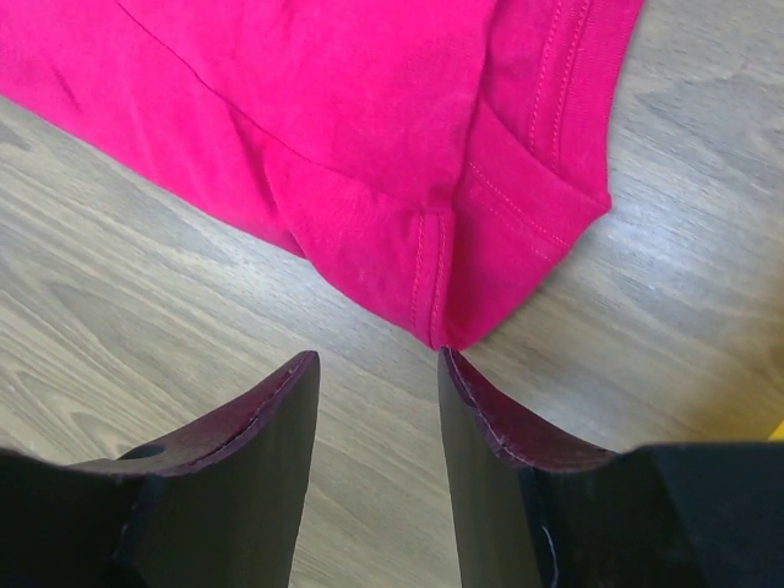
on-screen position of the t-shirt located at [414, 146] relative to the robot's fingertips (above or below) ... Above.
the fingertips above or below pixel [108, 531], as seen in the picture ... Above.
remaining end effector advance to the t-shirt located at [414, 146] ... 7.9 cm.
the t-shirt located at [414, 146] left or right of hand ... Right.
